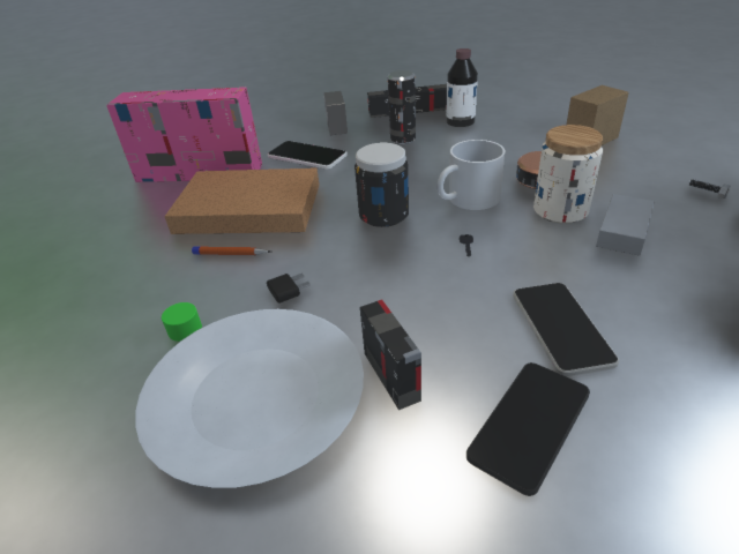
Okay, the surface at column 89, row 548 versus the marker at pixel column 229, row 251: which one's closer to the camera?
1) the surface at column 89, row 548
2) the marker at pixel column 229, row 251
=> 1) the surface at column 89, row 548
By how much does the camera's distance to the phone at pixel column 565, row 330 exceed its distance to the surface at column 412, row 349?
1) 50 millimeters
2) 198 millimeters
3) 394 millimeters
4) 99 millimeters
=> 4) 99 millimeters
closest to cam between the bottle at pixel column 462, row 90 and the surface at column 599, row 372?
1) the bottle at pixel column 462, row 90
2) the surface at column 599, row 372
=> 2) the surface at column 599, row 372
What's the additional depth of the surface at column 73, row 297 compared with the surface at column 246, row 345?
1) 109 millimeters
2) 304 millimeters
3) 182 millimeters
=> 1) 109 millimeters
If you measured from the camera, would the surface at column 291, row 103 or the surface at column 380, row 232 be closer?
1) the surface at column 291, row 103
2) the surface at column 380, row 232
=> 2) the surface at column 380, row 232
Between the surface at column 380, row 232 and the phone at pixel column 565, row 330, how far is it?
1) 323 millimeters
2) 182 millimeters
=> 1) 323 millimeters
